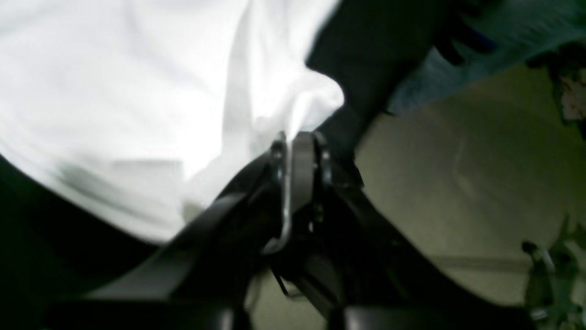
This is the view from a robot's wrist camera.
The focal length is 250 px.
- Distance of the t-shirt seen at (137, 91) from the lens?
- 18.9 cm
